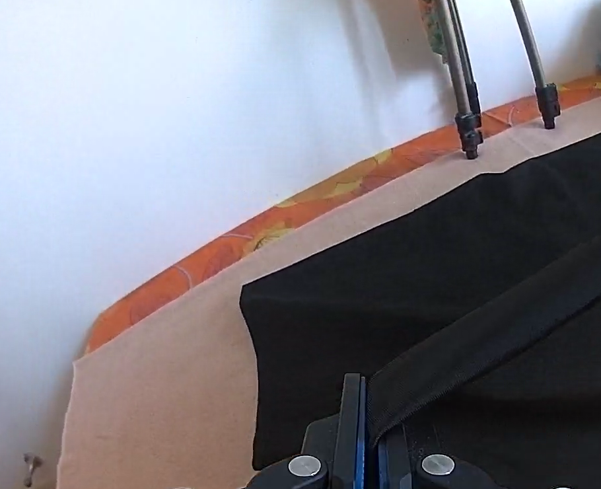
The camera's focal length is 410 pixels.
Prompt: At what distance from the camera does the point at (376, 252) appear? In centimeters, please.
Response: I'd say 31 cm.

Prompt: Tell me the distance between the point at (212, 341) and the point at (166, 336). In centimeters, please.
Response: They're about 7 cm apart.

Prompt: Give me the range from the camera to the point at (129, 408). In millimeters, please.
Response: It's roughly 327 mm from the lens.

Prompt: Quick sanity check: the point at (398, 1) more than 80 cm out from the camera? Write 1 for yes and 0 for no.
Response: 0

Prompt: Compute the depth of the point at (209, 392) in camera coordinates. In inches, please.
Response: Roughly 12 in.

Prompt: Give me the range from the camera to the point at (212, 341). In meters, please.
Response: Maybe 0.34 m.

